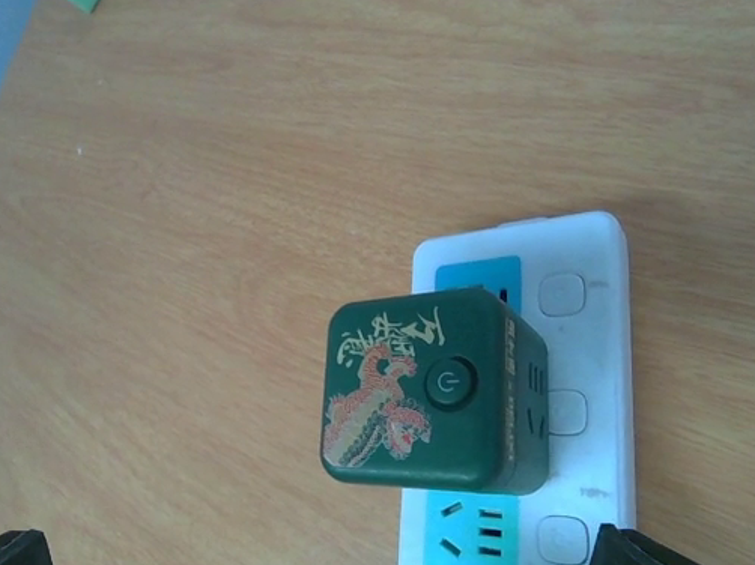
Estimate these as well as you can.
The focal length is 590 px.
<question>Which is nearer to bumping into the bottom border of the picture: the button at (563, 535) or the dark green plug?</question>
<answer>the button</answer>
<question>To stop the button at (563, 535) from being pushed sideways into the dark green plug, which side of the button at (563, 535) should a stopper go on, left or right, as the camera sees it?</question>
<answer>left</answer>
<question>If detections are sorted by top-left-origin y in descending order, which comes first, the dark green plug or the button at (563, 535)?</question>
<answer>the button</answer>
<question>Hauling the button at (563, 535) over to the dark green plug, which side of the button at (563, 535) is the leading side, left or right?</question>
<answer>left</answer>
